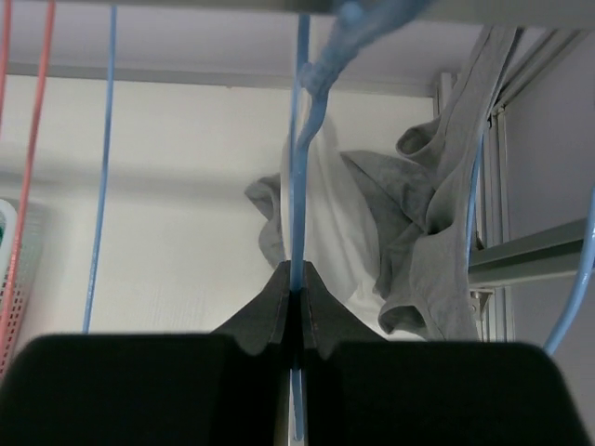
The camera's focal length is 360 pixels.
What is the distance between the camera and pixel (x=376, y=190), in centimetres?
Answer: 53.8 cm from the camera.
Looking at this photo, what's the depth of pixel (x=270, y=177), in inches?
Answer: 21.5 in.
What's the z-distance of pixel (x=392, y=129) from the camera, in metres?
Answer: Somewhere near 0.572 m.
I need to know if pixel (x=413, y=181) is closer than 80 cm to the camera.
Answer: yes
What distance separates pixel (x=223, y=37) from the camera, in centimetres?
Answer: Somewhere near 53.1 cm.
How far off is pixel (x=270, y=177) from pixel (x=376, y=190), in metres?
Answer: Approximately 0.160 m.
